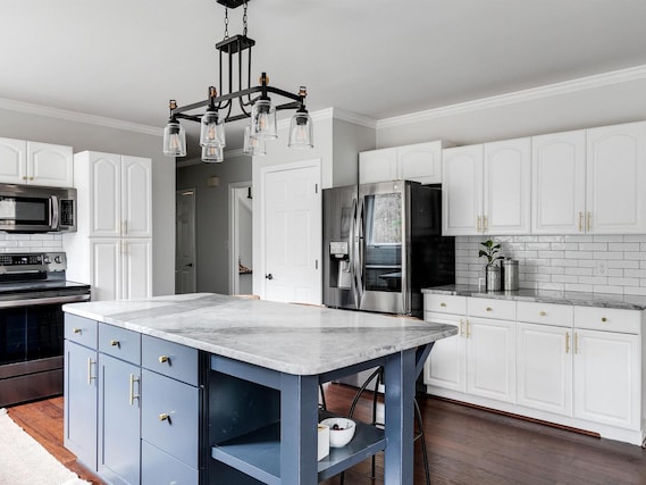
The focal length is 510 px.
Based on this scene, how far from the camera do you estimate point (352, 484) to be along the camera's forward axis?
267 centimetres

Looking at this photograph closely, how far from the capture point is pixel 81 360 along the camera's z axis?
2.80m

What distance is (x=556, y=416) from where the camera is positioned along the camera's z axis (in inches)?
137

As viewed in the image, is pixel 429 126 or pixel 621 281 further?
pixel 429 126

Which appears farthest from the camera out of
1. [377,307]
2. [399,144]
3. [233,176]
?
[233,176]

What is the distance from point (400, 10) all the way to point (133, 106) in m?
2.88

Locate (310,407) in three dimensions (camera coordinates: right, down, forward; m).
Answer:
(-0.04, 0.52, 1.60)

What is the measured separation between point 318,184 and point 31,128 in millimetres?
2688

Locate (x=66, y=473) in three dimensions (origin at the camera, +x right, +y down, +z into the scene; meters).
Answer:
(-1.41, 1.26, 2.76)

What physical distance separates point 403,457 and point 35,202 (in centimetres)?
386

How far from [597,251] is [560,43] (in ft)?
5.14

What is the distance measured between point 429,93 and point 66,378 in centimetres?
340

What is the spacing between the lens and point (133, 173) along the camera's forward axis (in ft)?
15.7

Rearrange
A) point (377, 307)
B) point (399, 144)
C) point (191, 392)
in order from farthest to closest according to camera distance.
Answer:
1. point (399, 144)
2. point (377, 307)
3. point (191, 392)

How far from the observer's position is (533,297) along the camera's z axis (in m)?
3.56

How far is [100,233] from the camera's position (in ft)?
14.9

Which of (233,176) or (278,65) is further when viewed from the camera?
(233,176)

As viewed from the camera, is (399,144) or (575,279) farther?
(399,144)

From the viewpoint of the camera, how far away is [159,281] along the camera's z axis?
5.64 meters

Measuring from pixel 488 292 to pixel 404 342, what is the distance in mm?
2240

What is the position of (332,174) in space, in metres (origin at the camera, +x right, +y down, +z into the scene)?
(0.08, -0.64, 4.73)

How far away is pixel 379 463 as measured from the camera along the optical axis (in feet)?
9.61

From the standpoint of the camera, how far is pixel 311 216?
16.0ft
